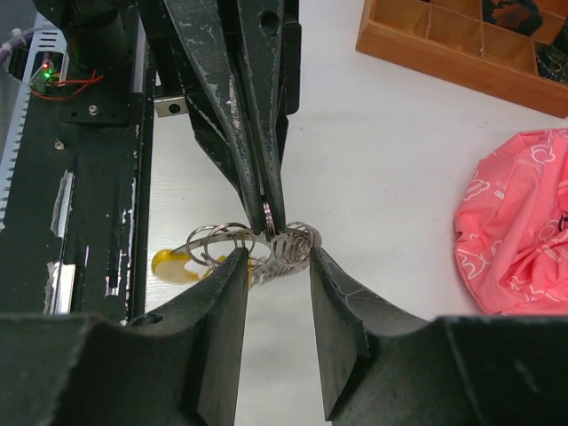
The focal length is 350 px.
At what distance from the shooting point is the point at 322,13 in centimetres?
53.0

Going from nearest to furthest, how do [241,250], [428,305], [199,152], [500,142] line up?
[241,250] → [428,305] → [199,152] → [500,142]

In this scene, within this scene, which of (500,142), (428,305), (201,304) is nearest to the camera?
(201,304)

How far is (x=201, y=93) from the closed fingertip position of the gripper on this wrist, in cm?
8.5

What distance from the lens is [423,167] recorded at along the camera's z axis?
1.446 feet

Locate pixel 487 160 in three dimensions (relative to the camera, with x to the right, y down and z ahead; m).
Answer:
(0.260, -0.069, 0.438)

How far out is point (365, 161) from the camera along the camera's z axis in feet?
1.40

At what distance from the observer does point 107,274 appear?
319 millimetres

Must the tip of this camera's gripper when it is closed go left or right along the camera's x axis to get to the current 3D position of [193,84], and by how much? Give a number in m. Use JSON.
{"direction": "left", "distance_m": 0.041}

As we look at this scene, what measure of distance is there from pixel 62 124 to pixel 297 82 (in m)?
0.31

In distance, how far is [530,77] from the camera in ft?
1.59

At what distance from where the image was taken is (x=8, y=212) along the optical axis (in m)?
0.32

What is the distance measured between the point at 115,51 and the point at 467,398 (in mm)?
455

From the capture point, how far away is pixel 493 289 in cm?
33.0

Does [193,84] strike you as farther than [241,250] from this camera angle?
Yes

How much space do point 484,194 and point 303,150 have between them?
0.21 meters

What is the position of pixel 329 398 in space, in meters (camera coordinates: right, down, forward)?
(0.012, 0.047, 0.088)

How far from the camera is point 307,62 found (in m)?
0.48

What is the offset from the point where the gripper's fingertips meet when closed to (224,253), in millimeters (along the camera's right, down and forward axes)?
(-57, 22, 193)

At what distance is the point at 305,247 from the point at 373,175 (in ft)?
0.95

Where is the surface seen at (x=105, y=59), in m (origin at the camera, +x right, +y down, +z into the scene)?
(-0.200, -0.173, 0.384)

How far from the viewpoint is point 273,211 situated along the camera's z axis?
0.14 m

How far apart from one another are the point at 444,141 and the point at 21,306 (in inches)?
19.92

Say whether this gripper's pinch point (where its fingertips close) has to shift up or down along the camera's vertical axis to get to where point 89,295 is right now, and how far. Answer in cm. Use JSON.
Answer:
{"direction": "down", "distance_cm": 5.6}

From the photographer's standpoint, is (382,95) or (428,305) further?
(382,95)

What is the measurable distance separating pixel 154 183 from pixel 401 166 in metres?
0.29

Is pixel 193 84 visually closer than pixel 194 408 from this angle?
No
